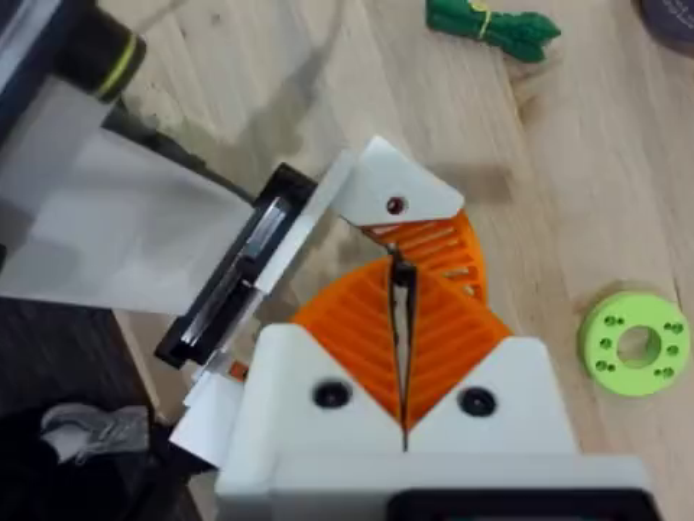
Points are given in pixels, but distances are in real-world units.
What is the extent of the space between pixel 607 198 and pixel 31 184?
40.1cm

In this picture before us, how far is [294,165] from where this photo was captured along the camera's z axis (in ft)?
1.378

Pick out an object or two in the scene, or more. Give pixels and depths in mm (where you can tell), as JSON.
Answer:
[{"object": "vegetable", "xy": [487, 22], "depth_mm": 379}, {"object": "holder", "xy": [237, 282], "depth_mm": 237}, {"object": "lime-green ring", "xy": [635, 340]}]

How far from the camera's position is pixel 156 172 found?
18.1cm

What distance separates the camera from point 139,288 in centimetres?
19.9

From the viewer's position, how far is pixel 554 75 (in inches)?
15.75

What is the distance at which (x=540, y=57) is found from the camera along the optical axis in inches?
15.35

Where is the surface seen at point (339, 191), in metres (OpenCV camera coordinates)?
(-0.003, -0.031, 0.241)

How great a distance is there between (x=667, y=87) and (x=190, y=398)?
41.0cm

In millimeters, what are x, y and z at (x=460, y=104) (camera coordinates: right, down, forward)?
(89, -122, 407)

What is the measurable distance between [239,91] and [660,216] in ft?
1.157

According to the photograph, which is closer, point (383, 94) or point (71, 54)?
point (71, 54)

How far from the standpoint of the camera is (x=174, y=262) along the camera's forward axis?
8.14 inches

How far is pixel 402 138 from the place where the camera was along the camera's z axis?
0.413 meters

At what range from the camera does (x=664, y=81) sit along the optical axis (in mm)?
397

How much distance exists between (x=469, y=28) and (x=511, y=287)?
20.6cm

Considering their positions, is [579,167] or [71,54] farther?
[579,167]

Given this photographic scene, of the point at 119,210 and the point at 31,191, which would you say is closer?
the point at 31,191
